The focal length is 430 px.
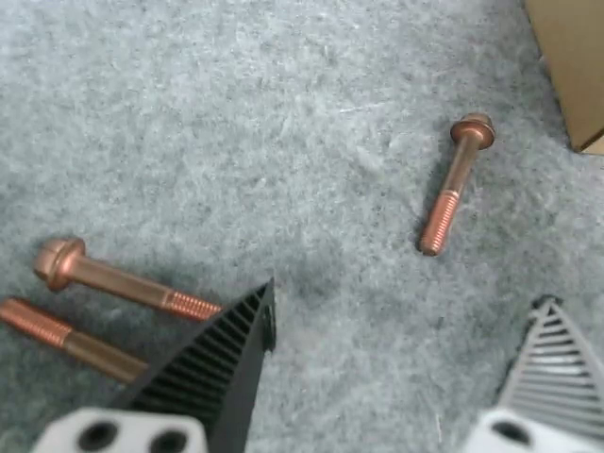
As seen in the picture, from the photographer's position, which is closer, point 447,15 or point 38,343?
point 38,343

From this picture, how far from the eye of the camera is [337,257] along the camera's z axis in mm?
179

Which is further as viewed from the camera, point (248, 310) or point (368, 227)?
point (368, 227)

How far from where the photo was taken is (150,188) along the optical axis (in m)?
0.179

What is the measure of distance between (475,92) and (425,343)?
0.140 meters

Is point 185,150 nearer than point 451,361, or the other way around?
point 451,361

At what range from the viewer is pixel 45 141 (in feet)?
0.594

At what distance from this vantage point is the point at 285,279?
17.2cm

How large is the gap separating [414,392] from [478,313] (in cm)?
4.4

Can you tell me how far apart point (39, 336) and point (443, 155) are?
0.185m

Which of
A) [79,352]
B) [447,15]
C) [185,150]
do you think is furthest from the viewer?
[447,15]

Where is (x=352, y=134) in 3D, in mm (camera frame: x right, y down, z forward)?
(24, -44, 207)

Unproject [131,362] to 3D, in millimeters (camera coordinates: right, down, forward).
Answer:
(-57, 46, 143)

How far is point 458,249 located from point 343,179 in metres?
0.059

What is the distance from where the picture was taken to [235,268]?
171 millimetres

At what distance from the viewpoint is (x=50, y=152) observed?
17.9 centimetres

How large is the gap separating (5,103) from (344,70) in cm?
15.9

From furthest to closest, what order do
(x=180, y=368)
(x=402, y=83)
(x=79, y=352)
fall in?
(x=402, y=83) > (x=79, y=352) > (x=180, y=368)

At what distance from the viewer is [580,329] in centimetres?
18.2

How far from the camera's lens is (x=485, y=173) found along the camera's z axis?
0.686 feet

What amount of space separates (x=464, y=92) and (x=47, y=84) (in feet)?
0.673

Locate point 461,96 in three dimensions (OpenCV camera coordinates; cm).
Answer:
(8.4, -6.9, 22.8)

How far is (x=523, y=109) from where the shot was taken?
0.231m
